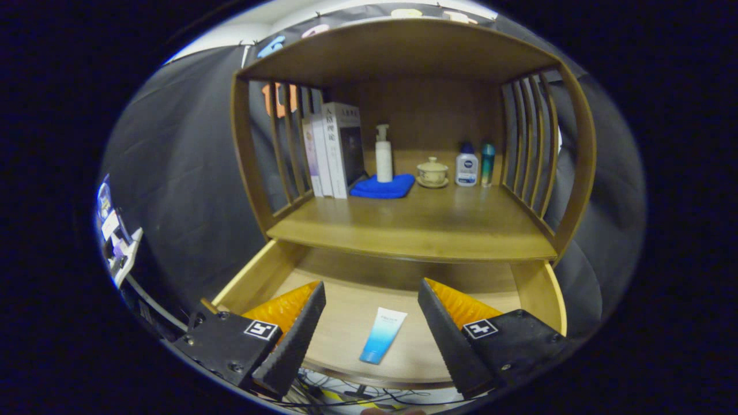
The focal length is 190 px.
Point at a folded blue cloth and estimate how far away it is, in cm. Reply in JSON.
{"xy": [383, 186], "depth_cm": 45.8}
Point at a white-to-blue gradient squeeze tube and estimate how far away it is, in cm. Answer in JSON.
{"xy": [383, 335], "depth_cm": 22.7}
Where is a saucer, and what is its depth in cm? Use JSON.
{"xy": [433, 186], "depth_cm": 47.3}
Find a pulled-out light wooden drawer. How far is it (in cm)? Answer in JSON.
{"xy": [262, 271], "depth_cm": 28.9}
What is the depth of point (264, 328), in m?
0.060
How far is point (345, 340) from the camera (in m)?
0.222
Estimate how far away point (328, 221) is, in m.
0.364
